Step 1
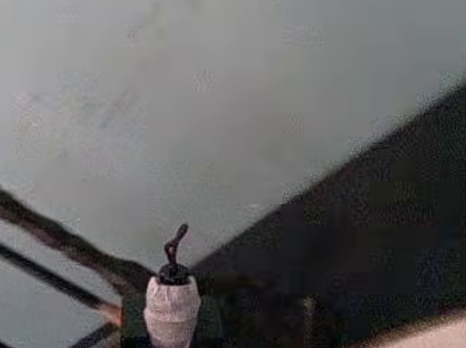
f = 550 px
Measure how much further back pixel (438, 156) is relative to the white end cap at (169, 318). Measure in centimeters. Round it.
20 cm.
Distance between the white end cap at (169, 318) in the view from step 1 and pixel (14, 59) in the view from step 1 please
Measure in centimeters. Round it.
33 cm.
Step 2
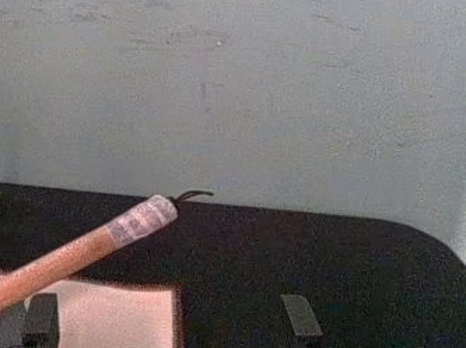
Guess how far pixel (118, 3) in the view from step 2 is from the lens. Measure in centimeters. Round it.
46 cm.
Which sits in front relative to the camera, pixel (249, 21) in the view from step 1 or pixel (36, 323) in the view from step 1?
Pixel (249, 21) in the view from step 1.
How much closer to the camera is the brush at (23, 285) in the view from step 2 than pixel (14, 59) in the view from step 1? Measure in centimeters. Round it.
18 cm.
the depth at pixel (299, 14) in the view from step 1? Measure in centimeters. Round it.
35 cm.
